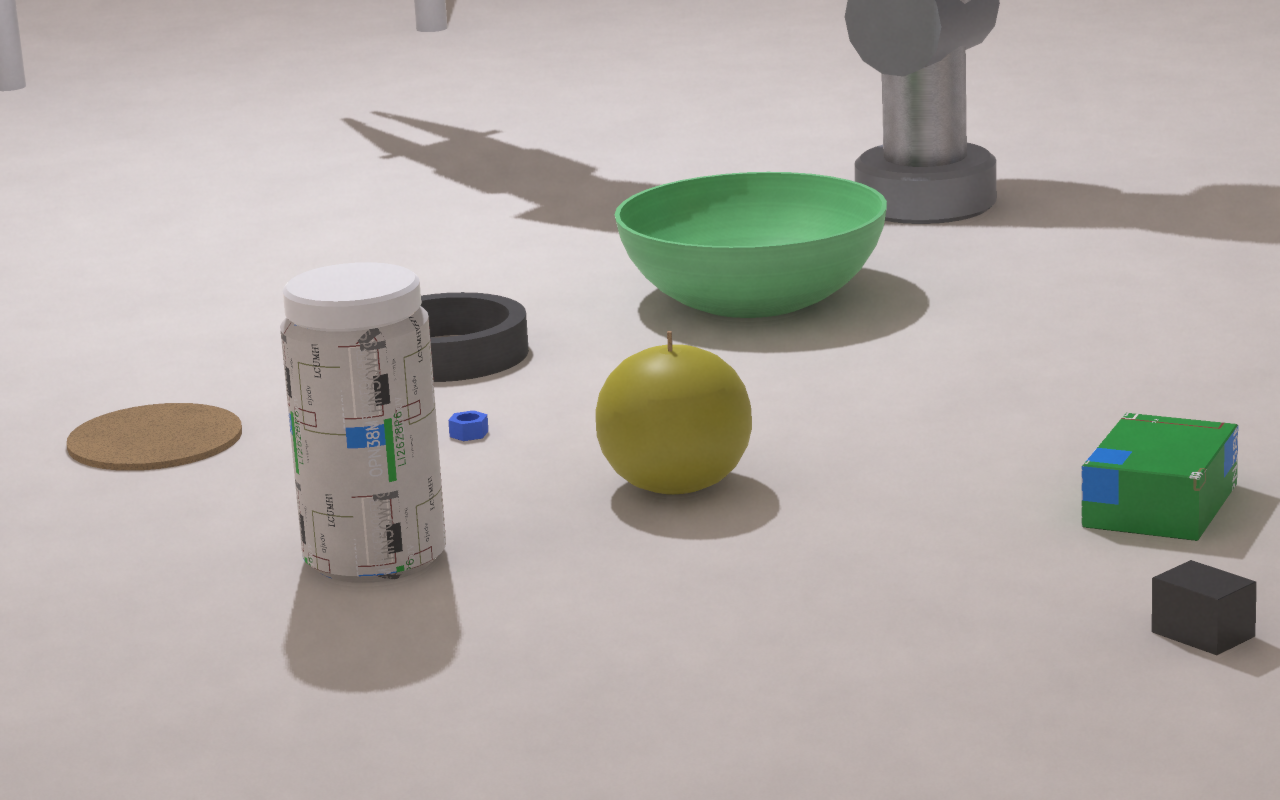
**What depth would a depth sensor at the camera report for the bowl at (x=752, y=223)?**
1.85 meters.

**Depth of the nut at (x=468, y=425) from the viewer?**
1.58 meters.

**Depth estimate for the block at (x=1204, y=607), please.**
1.27 meters.

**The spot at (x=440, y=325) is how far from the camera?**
1.75 meters.

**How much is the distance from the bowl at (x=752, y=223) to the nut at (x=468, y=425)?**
0.34 meters.

